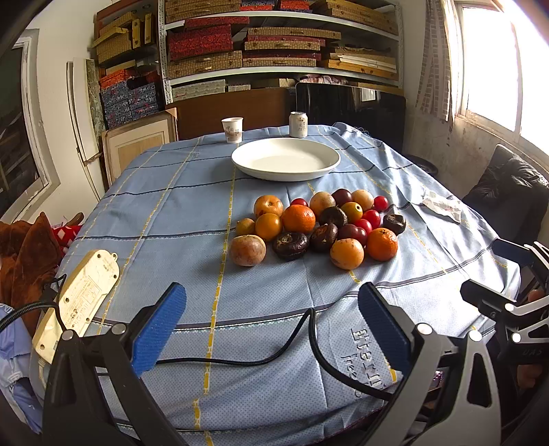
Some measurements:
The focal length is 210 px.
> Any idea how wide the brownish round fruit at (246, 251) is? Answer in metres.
Around 0.043 m
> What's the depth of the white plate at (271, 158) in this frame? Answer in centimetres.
Around 53.0 cm
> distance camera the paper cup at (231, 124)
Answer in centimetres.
Around 63.3 cm
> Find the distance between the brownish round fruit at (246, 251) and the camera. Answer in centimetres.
Around 23.8 cm
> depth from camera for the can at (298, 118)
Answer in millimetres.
Around 652 mm
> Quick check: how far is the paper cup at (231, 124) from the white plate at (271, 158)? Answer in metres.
Around 0.230 m
